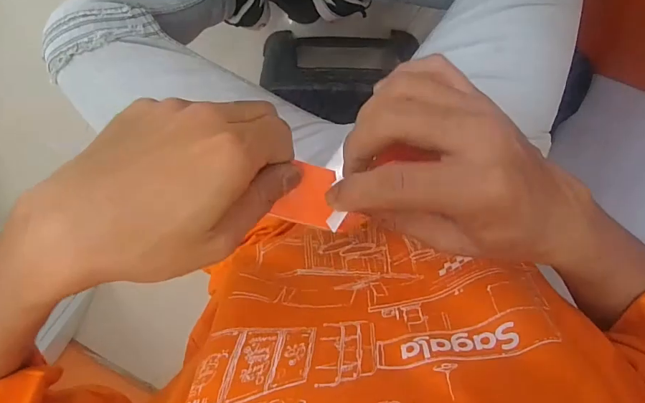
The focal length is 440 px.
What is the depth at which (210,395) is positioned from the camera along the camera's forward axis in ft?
0.774

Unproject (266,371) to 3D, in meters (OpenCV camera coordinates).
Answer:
(-0.031, 0.104, 0.253)

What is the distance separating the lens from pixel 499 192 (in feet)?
0.589

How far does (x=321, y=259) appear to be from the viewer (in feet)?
1.220

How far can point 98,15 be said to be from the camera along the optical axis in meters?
0.409

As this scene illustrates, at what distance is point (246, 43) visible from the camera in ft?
3.243

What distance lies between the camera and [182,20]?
565 mm

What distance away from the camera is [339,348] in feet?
0.894

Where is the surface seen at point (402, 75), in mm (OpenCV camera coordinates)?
(41, -62, 212)

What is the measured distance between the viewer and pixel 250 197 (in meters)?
0.211

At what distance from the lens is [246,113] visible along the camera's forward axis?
21.1 centimetres
